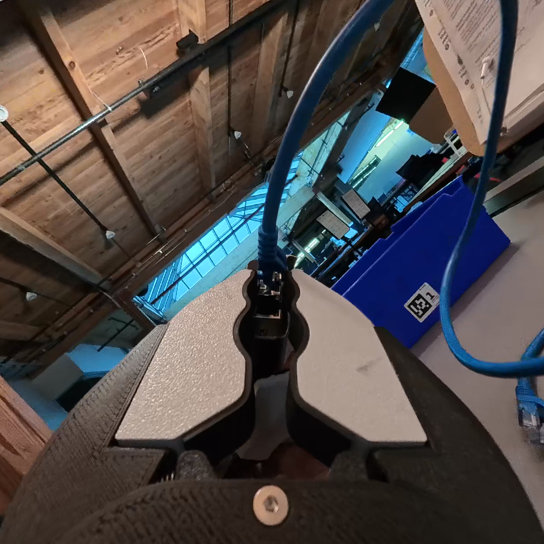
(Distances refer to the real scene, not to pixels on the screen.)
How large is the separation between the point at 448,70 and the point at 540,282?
35.0cm

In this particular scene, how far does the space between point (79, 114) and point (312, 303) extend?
12.120 ft

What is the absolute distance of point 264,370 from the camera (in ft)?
0.427

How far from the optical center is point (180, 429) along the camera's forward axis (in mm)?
63

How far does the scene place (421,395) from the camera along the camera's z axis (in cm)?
7.1

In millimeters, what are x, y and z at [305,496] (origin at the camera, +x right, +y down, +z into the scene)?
(6, 38, 48)

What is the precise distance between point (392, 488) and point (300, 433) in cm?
2.6

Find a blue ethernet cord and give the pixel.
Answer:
[337, 54]

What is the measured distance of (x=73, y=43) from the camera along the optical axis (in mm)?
2521

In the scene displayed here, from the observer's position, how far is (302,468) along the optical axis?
159 millimetres

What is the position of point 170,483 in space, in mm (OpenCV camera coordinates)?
(-18, 37, 50)

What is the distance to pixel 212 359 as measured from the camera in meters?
0.081

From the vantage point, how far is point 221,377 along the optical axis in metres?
0.076

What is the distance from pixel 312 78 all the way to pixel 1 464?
0.895 meters

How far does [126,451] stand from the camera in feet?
0.193

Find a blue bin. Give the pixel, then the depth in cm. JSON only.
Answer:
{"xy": [419, 264], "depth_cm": 36.4}
